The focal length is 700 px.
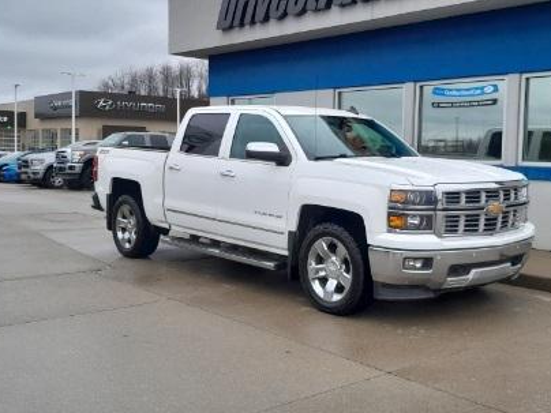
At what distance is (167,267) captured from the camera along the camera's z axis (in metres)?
9.54

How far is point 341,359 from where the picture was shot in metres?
5.64

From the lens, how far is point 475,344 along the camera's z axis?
608 cm

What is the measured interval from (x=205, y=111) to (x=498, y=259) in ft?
13.6

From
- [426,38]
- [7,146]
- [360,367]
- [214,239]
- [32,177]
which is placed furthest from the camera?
[7,146]

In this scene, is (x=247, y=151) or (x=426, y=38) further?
(x=426, y=38)

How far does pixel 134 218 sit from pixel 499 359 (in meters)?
5.82

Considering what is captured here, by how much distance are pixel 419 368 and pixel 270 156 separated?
2.87 metres

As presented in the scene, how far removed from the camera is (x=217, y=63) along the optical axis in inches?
658

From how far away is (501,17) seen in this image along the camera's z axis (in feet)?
35.3

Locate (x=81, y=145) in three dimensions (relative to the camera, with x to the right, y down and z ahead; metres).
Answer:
(-7.03, -2.23, 25.84)

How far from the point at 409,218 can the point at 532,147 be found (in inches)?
199

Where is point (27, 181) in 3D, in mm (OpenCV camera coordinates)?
(-9421, -942, 27322)

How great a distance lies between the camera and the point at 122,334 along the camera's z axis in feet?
20.7

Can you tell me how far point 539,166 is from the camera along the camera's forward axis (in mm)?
10236

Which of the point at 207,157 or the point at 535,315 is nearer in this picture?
the point at 535,315

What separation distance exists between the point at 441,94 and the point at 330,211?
5612mm

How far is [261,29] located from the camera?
14356 mm

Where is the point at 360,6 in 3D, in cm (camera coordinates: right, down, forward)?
(149, -350, 1217)

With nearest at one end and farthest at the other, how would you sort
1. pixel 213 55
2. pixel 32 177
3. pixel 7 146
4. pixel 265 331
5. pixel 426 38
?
pixel 265 331, pixel 426 38, pixel 213 55, pixel 32 177, pixel 7 146

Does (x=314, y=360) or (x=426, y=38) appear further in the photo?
(x=426, y=38)

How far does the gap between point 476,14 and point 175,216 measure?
19.4ft

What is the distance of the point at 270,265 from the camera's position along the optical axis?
7554 mm
